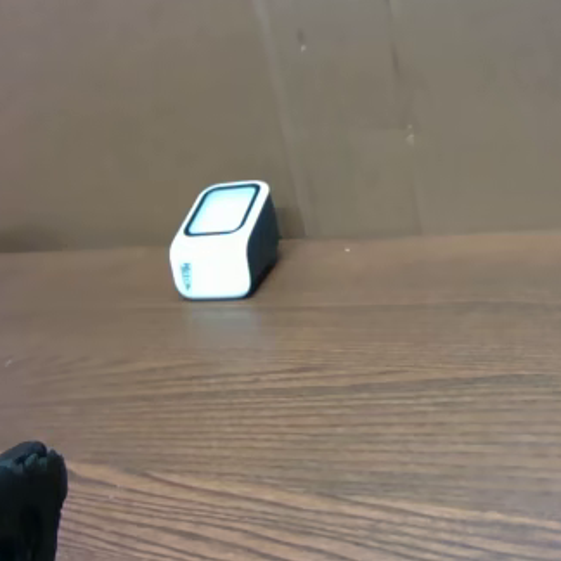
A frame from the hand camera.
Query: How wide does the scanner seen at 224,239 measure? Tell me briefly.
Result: The breadth of the scanner seen at 224,239 is about 11 cm.
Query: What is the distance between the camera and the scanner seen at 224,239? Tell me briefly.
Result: Along the camera's viewing axis, the scanner seen at 224,239 is 57 cm out.
